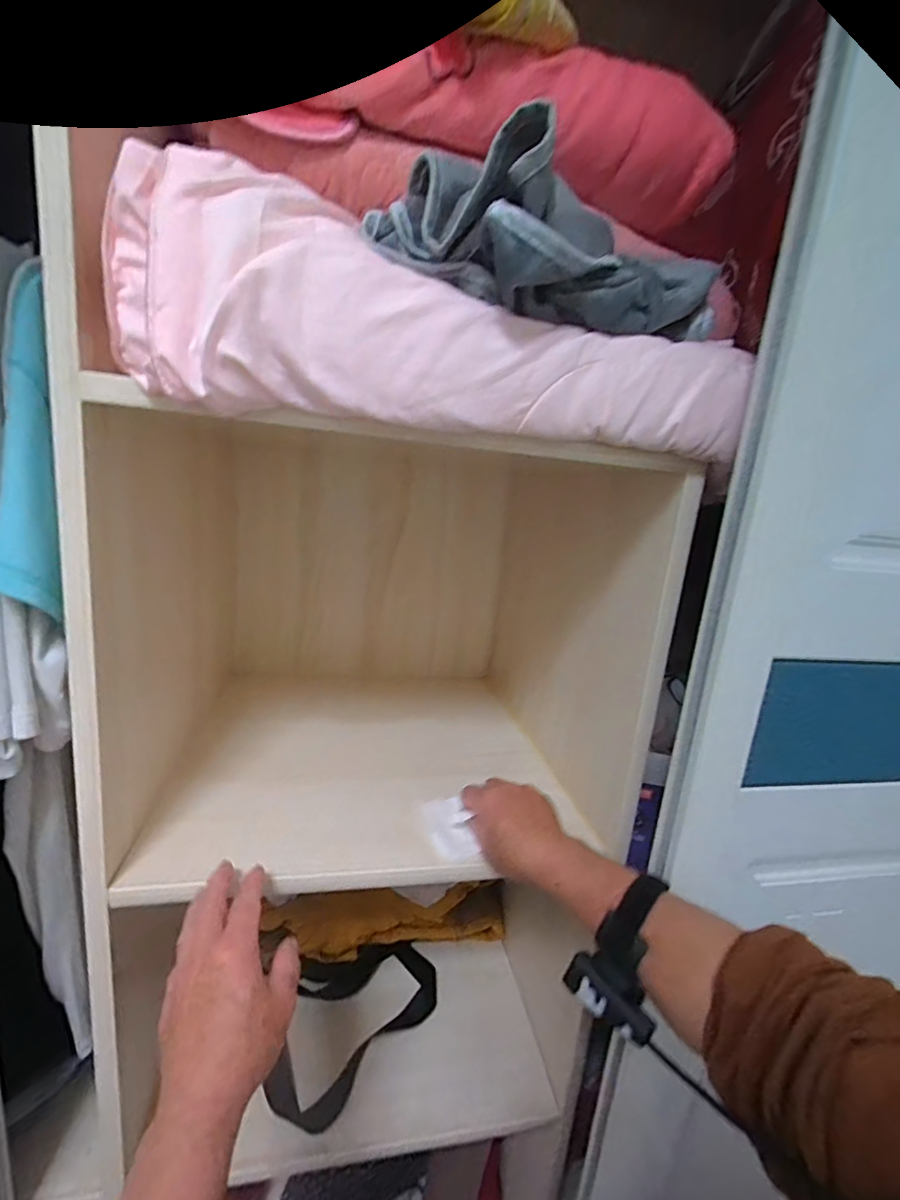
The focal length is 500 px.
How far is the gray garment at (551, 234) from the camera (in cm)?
38.9
